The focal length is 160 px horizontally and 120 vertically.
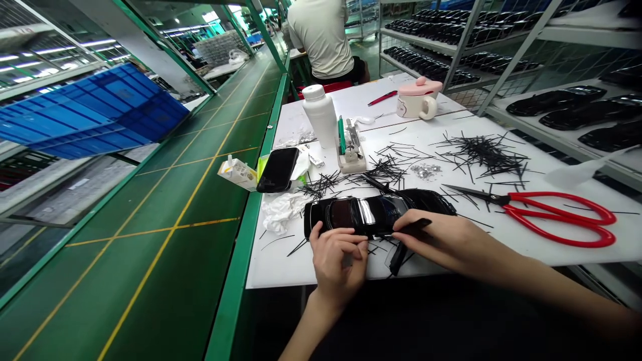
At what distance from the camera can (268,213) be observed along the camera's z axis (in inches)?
13.17

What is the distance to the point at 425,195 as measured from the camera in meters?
0.262

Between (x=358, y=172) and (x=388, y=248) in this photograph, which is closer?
(x=388, y=248)

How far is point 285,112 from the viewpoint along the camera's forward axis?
0.720m

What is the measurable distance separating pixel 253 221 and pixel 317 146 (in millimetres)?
316

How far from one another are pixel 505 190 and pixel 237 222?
0.540 metres

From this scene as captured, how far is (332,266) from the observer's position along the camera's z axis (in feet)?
0.598

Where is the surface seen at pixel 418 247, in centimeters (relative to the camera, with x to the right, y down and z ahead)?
(10.0, 9.7, 17.4)

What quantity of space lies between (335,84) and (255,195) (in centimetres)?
169.8

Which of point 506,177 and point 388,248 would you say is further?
point 506,177

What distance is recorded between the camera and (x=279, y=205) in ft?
1.073

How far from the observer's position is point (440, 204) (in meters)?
0.251

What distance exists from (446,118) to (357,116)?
10.02 inches

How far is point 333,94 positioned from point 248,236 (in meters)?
0.761

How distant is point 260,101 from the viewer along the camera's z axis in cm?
91.3

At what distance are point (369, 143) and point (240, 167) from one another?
33.0cm

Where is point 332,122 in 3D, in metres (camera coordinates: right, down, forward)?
(0.012, -0.182, 0.378)

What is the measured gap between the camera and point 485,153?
1.072 ft

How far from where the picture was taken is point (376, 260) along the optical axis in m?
0.248

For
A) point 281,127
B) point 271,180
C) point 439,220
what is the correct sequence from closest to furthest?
point 439,220 → point 271,180 → point 281,127

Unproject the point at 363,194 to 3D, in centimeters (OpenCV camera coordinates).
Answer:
(7.3, 3.9, 31.9)

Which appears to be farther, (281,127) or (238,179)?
(281,127)

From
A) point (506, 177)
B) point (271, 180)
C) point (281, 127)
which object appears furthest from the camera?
point (281, 127)
